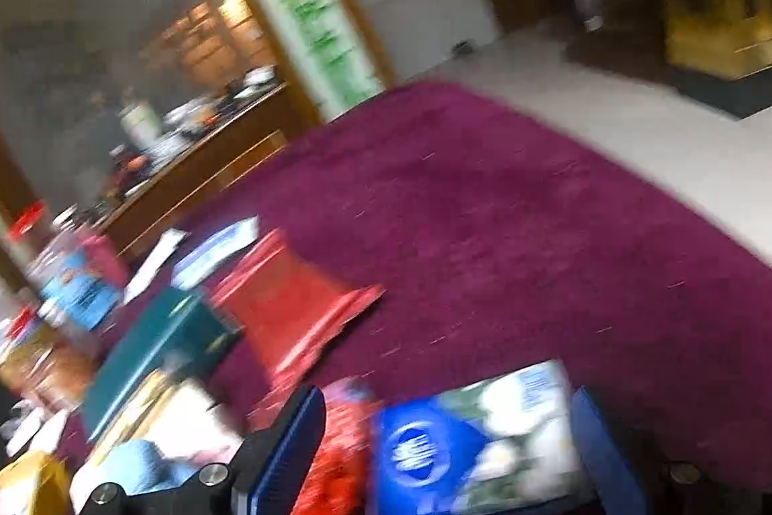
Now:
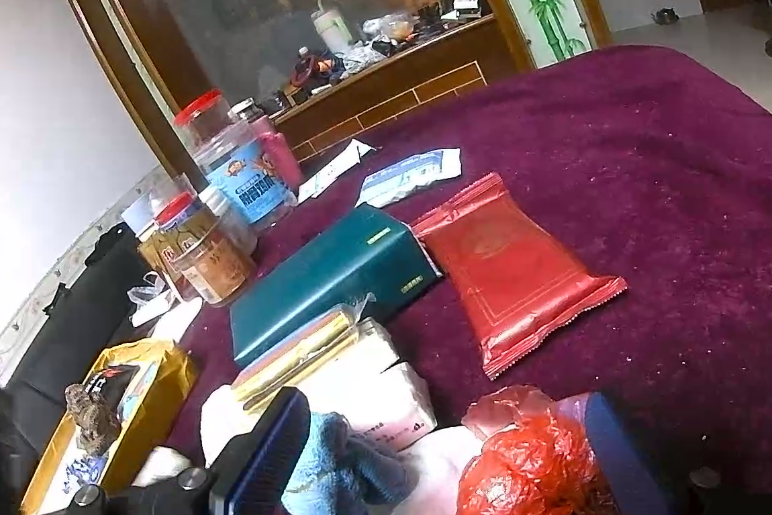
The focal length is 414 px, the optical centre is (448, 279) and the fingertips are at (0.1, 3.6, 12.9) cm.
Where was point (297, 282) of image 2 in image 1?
[125, 362]
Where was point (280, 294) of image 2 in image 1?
[114, 377]
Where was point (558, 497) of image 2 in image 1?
[333, 469]
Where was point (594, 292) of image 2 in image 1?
[352, 304]
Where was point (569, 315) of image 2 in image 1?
[336, 328]
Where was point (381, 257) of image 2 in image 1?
[186, 323]
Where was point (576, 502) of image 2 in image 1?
[356, 471]
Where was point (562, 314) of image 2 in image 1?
[330, 329]
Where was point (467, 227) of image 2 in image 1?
[257, 283]
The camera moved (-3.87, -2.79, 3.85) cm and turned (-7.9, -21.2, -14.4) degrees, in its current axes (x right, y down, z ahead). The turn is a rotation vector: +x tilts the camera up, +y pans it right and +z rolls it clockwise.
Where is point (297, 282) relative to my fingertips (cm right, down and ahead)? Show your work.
In image 1: (125, 362)
Lens distortion: large, but it has little effect on this depth
Without the rotation = (125, 362) rotated by (7.9, 21.2, 14.4) degrees = (322, 244)
Shift in y = 244 - 282 = -38 px
Pixels from centre = 244 - 279 = -35 px
Depth = (focal length * move down - pixels from centre * move ahead) / shift = (414 * (-2.79) - (-35) * 3.85) / (-38) = (-1155.06 - (-134.75)) / (-38) = -1020.31 / (-38) = 26.9 cm
Right of the camera ≈ -10.3 cm
Down from the camera ≈ 0.2 cm
Offset = (right, down, depth) - fingertips = (-10.3, 0.2, 26.9) - (0.1, 3.6, 12.9) = (-10.4, -3.4, 14.0) cm
Would closing now pinch that exact spot? no
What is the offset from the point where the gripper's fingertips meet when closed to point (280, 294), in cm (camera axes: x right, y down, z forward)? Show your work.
In image 1: (114, 377)
Lens distortion: large, but it has little effect on this depth
Without the rotation = (114, 377) rotated by (7.9, 21.2, 14.4) degrees = (313, 254)
Shift in y = 254 - 294 = -40 px
Pixels from centre = 254 - 279 = -25 px
Depth = (focal length * move down - pixels from centre * move ahead) / shift = (414 * (-2.79) - (-25) * 3.85) / (-40) = (-1155.06 - (-96.25)) / (-40) = -1058.81 / (-40) = 26.5 cm
Right of the camera ≈ -11.5 cm
Down from the camera ≈ 1.0 cm
Offset = (right, down, depth) - fingertips = (-11.5, 1.0, 26.5) - (0.1, 3.6, 12.9) = (-11.6, -2.6, 13.6) cm
Would closing now pinch that exact spot? no
